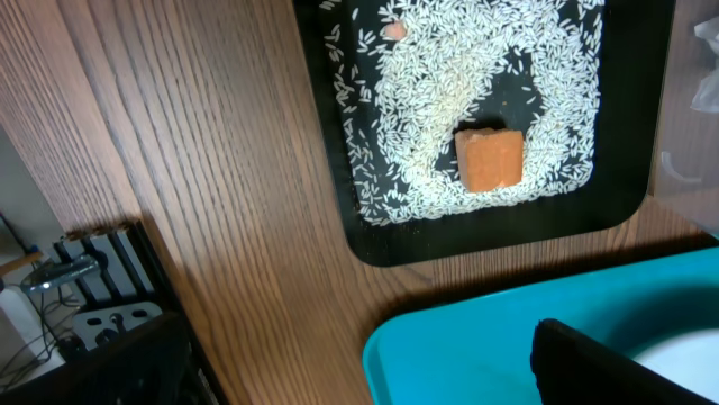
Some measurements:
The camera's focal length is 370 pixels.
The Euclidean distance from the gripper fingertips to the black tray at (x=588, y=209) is 237 mm.
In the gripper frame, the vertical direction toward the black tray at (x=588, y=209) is down.
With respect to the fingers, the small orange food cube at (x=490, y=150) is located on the right.
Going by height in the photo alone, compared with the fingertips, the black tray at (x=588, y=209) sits higher.
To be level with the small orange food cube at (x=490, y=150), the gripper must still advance 144 mm.
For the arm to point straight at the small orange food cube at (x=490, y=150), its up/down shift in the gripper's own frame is 4 mm up.
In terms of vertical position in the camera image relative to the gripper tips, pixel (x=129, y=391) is further down.
